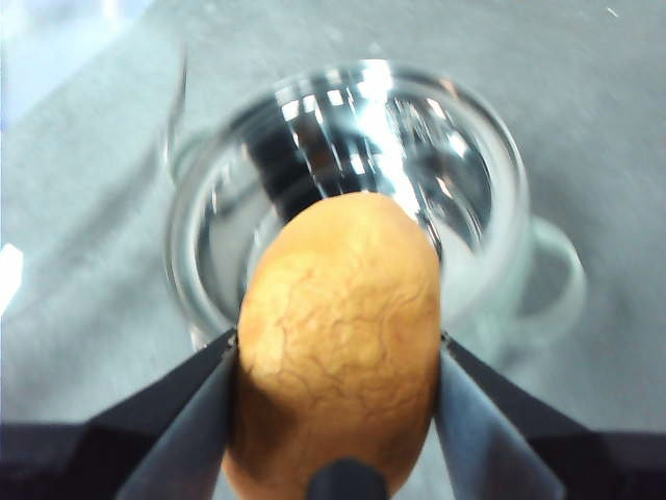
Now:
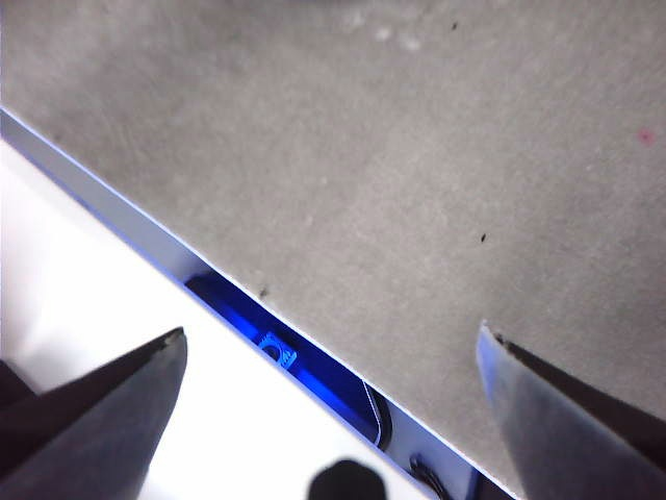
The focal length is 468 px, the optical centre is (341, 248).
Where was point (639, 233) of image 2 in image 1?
out of view
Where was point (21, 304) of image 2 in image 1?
out of view
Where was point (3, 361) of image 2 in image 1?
out of view
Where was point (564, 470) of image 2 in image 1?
on the gripper
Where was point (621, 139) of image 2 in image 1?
out of view
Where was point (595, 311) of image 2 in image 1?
out of view
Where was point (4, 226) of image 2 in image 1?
out of view
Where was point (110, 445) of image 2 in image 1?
on the gripper
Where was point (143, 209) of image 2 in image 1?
out of view
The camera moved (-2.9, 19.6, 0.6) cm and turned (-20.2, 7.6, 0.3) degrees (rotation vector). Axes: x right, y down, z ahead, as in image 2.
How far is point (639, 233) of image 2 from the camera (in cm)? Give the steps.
Same point in image 1: out of view, so can't triangulate
Estimated depth ~ 31.8 cm
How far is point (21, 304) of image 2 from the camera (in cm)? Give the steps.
Same point in image 1: out of view, so can't triangulate
Estimated depth ~ 35.7 cm
